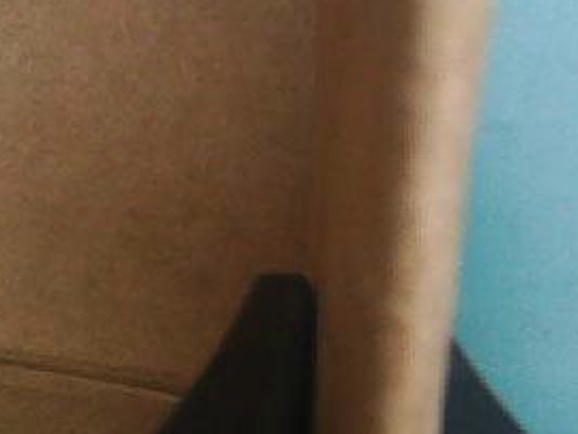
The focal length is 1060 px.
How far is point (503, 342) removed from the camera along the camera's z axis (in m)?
0.289

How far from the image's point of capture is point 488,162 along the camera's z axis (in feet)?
0.936

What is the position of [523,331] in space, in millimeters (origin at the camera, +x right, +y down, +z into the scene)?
(63, 30, 289)

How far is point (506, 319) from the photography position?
0.289 metres

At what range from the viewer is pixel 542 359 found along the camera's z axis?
28.9 cm

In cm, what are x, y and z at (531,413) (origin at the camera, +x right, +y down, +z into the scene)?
(6.5, 5.2, 29.0)

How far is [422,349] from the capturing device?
0.074m

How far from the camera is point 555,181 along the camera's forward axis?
0.284m

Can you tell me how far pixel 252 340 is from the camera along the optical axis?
0.103 m

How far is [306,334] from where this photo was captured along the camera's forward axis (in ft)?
0.349

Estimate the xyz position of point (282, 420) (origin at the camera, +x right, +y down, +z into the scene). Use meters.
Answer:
(0.000, 0.017, 0.091)

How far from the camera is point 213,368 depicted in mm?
99
